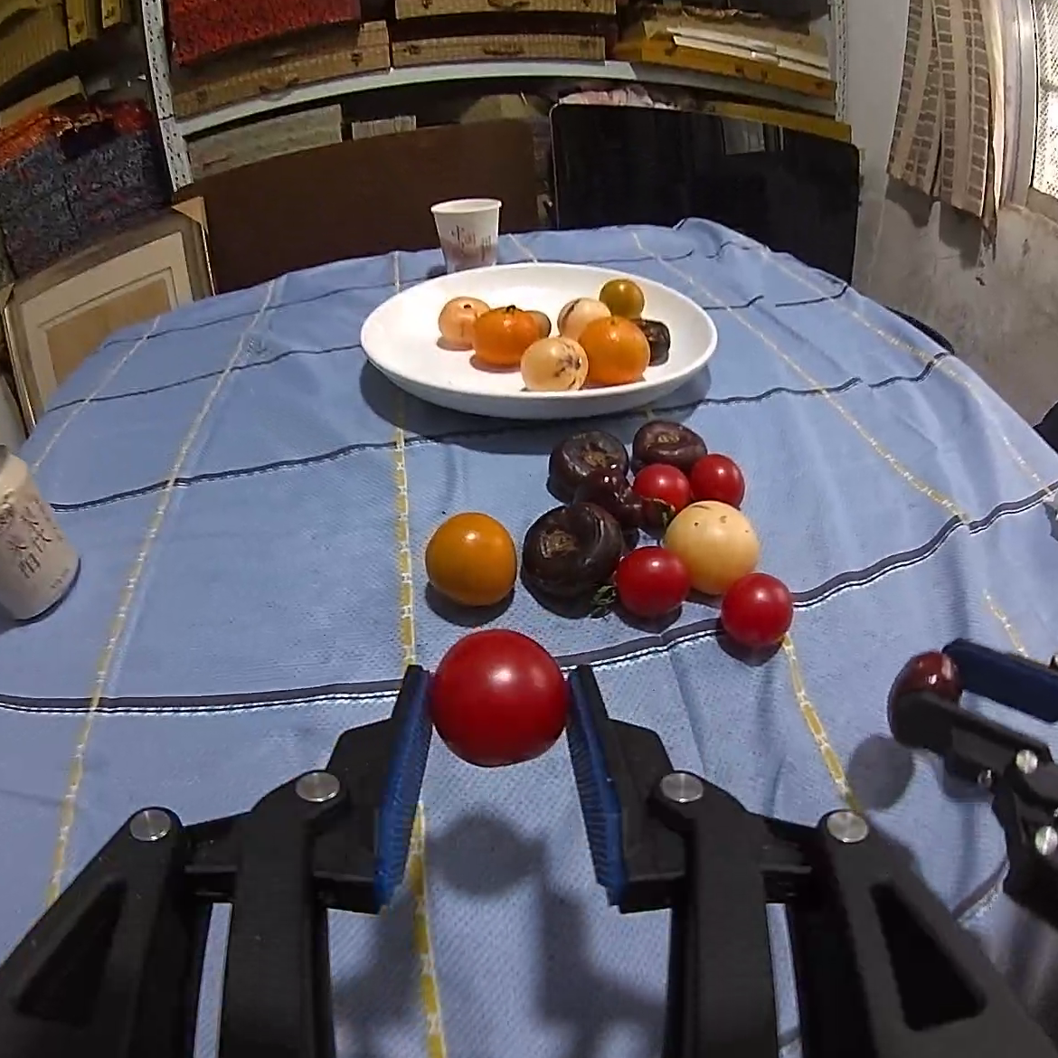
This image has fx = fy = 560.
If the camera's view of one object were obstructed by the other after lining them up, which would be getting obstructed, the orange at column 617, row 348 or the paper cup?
the paper cup
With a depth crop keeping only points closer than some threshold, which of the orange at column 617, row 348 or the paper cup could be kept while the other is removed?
the orange
